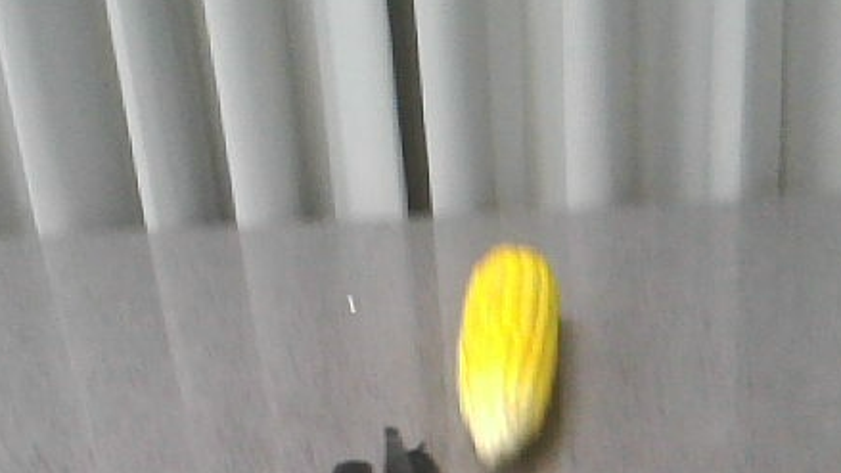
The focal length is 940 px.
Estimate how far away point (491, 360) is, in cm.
42.7
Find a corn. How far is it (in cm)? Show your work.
Position in the image: (512, 309)
Opposite edges: (458, 356), (556, 356)
Apparent size = 556 - 458 = 98 px
True size: about 4.7 cm
Depth = focal length * true size / apparent size = 940 * 4.7 / 98 = 45.1 cm
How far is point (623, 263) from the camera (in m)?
0.652
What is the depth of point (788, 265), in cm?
61.7
